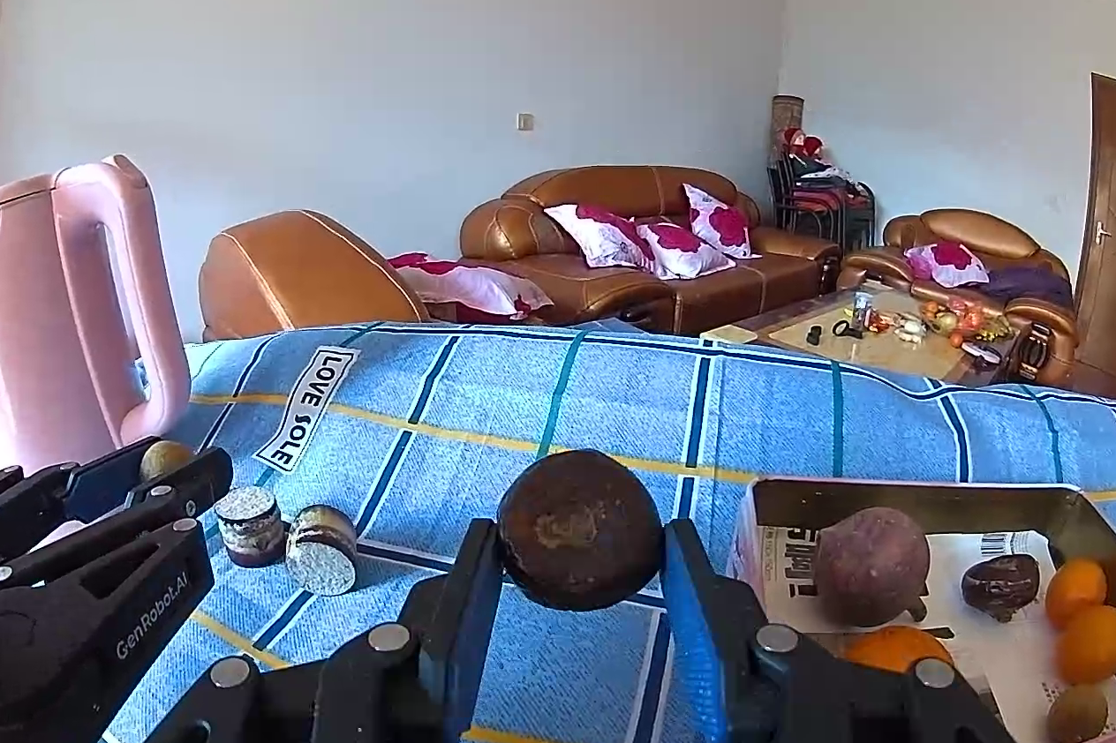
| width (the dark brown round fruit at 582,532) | 3 cm |
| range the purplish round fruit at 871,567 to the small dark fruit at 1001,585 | 8 cm |
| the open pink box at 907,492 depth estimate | 22 cm |
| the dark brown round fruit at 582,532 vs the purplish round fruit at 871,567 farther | the purplish round fruit |
